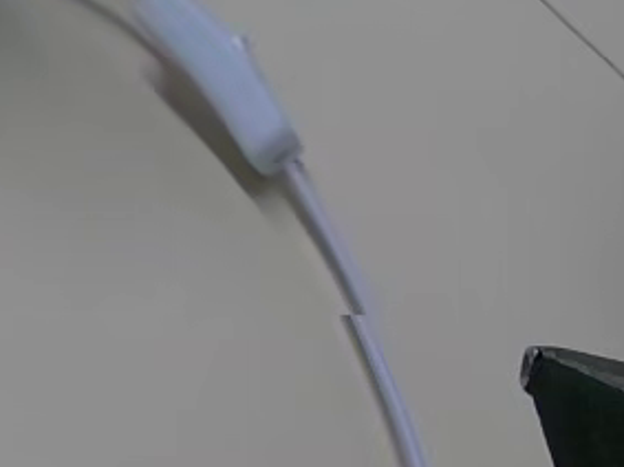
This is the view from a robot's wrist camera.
* **nearer of the spot at pixel (329, 307) and the spot at pixel (109, 388):** The spot at pixel (109, 388)
* **camera depth of the spot at pixel (203, 27):** 23.5 cm
* **the spot at pixel (360, 426) z distance from camera:** 20.1 cm
* **nearer of the spot at pixel (177, 230) and the spot at pixel (576, 49):** The spot at pixel (177, 230)
* **camera-to-spot at pixel (356, 252) distance:** 23.4 cm
* **3D dist the spot at pixel (329, 307) to the spot at pixel (576, 49):** 15.4 cm
* **estimated 3D distance, the spot at pixel (109, 388) to the spot at pixel (177, 230):** 5.1 cm
